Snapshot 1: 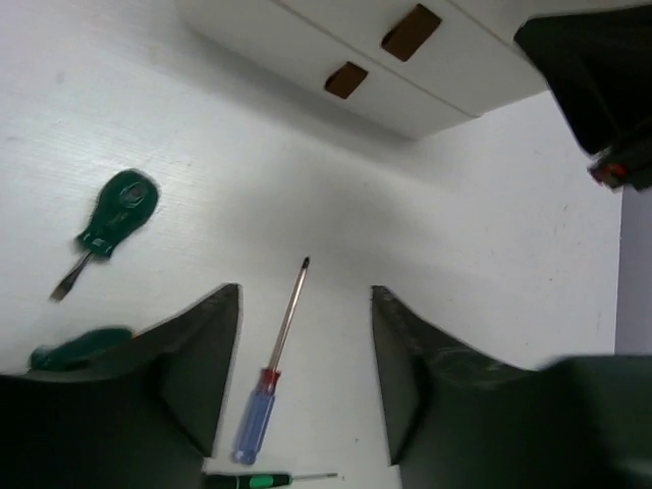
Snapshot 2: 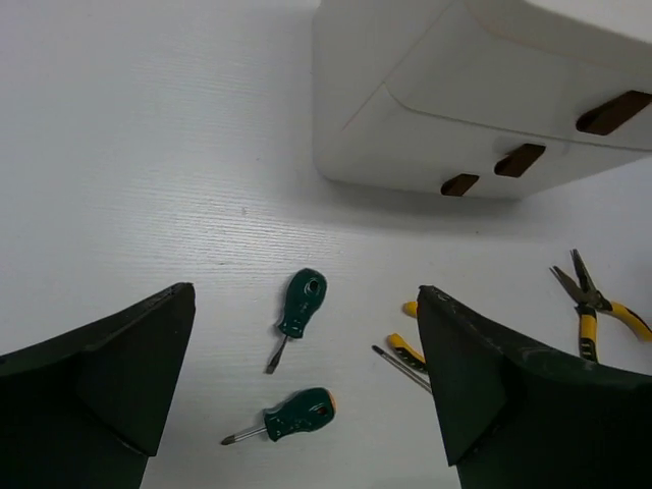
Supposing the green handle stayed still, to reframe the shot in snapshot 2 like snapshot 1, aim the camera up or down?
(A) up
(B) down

(B)

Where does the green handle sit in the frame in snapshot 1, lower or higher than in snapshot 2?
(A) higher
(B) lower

(A)

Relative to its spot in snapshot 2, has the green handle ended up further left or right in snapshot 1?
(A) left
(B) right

(A)

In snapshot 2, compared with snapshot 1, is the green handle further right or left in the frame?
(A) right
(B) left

(A)

